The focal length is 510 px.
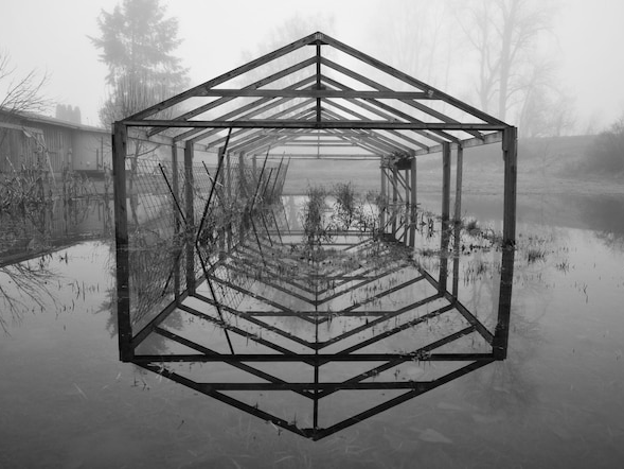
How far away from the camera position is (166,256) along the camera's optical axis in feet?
28.1

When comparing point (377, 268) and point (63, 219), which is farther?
point (63, 219)

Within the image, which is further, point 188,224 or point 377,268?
point 188,224

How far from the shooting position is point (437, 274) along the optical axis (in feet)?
23.6

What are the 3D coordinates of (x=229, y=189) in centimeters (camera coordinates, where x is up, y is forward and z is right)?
(122, 1400, -224)

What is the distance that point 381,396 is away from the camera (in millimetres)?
3401

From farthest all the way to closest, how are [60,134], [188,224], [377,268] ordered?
[60,134], [188,224], [377,268]

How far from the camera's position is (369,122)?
8810 millimetres

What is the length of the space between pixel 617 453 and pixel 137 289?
17.1 ft

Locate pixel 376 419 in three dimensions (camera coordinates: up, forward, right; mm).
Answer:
(-1115, 3099, 390)

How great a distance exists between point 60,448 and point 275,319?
246 centimetres

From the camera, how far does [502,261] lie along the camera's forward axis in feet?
27.0

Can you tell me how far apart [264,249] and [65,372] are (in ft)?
17.8

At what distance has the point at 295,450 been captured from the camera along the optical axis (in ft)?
9.11

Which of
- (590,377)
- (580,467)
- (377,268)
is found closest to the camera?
(580,467)

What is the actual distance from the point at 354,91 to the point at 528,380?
558cm

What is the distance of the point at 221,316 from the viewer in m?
5.12

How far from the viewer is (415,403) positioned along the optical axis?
3.29m

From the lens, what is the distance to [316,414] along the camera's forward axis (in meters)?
3.12

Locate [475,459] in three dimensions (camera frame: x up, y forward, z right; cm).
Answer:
(-117, 267, 85)

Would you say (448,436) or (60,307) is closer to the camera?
(448,436)

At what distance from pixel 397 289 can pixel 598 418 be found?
3.18 m

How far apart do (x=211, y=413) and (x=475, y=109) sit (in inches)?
277
